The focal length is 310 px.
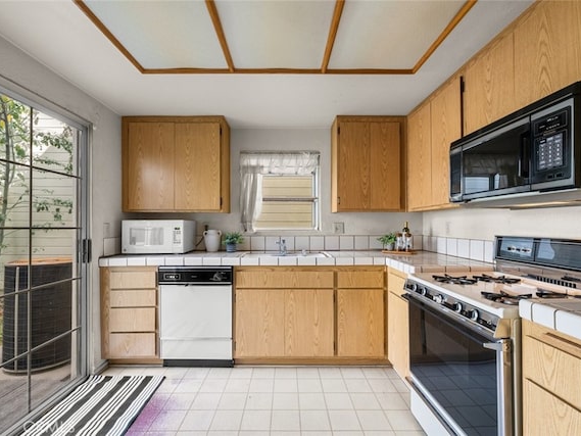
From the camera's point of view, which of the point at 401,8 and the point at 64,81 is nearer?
the point at 401,8

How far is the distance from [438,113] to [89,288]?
302 centimetres

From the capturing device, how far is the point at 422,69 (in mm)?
2048

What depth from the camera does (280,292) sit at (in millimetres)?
2609

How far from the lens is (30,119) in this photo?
2.00 metres

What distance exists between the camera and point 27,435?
179cm

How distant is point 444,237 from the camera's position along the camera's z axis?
2.82 m

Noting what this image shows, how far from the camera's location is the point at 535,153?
51.2 inches

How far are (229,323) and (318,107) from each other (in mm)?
1988

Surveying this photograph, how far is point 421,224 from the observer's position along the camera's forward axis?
10.8ft

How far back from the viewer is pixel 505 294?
4.26 feet

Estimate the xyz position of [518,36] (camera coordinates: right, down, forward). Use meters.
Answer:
(1.10, -0.88, 1.51)

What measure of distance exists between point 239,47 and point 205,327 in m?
2.10

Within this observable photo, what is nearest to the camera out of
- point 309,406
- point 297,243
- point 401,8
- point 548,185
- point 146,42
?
point 548,185

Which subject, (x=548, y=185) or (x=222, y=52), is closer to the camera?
(x=548, y=185)

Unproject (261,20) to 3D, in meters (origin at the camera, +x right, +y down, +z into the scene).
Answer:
(-0.14, -0.97, 1.54)

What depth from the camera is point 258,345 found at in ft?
8.56

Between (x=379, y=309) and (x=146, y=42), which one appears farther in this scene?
(x=379, y=309)

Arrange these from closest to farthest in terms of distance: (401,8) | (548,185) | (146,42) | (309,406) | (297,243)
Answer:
(548,185) → (401,8) → (146,42) → (309,406) → (297,243)

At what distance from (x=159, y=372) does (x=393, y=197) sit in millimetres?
2542

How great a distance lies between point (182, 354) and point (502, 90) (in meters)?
2.88

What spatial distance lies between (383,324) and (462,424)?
1.22 metres

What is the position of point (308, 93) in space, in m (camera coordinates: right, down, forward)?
(0.14, -0.96, 2.41)
